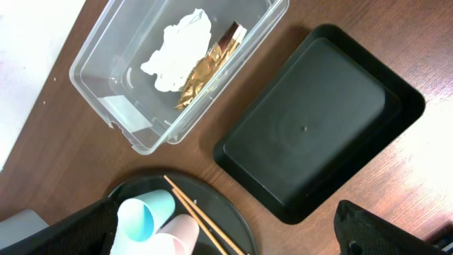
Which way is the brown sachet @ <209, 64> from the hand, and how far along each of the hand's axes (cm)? Left by 2.6 cm, up by 0.8 cm, forward by 30.9 cm
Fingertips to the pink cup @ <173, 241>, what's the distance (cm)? About 37.1 cm
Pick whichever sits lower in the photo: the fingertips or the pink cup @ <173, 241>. The pink cup @ <173, 241>
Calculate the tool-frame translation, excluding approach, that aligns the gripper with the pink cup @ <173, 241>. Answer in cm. Left by 9.3 cm, down by 28.7 cm
